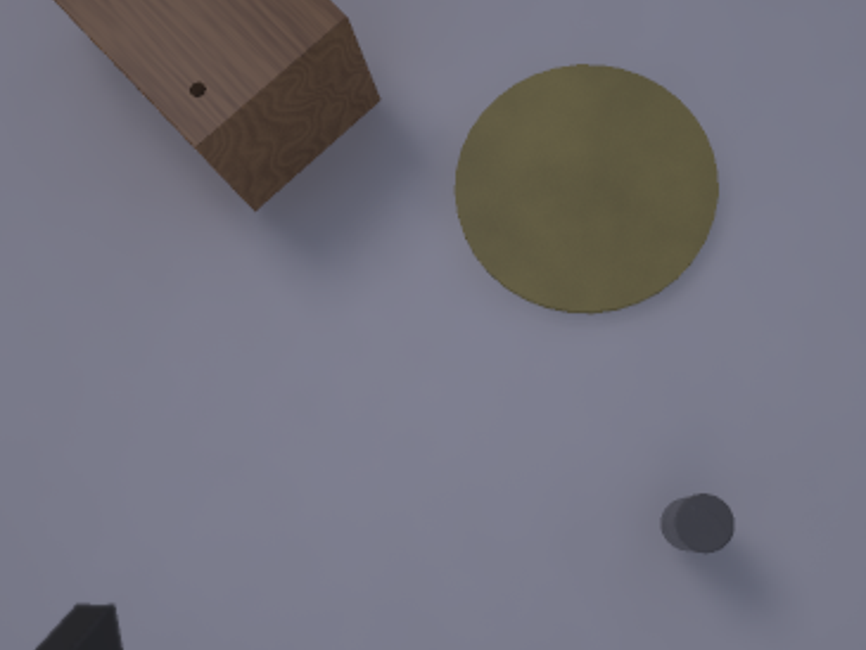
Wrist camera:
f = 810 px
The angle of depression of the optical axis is 73 degrees.
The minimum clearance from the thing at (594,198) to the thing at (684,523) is 0.075 m.
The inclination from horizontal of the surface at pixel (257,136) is 90 degrees.
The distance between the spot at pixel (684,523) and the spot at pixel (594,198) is 0.132 m.
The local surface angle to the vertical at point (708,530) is 90 degrees.
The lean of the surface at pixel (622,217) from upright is 90 degrees.
